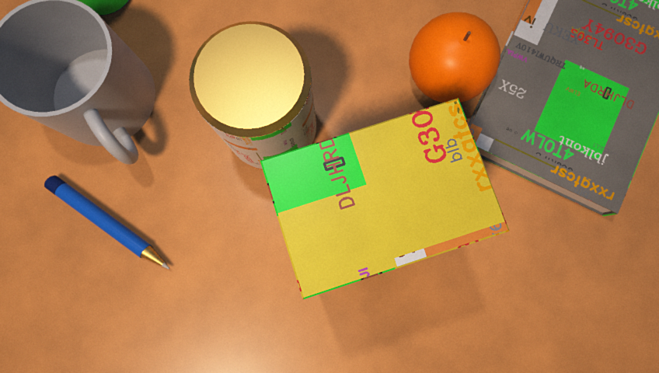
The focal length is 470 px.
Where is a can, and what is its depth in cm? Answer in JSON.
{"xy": [255, 90], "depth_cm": 27.6}
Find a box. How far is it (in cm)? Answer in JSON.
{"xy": [382, 197], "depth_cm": 21.6}
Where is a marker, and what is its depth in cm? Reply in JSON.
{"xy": [102, 220], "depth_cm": 36.2}
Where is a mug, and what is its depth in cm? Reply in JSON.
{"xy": [67, 67], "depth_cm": 39.1}
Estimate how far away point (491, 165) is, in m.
0.381
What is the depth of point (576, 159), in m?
0.361
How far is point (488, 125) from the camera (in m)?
0.366
